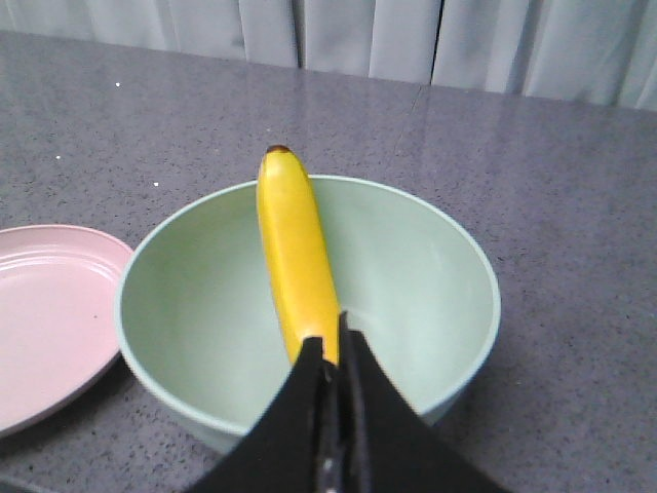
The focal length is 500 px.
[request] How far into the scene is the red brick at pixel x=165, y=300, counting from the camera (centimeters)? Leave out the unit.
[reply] no red brick visible
[request] What distance separates the spot at x=457, y=456 from the spot at x=122, y=296 (centimeters)? Leave out the unit.
[reply] 22.3
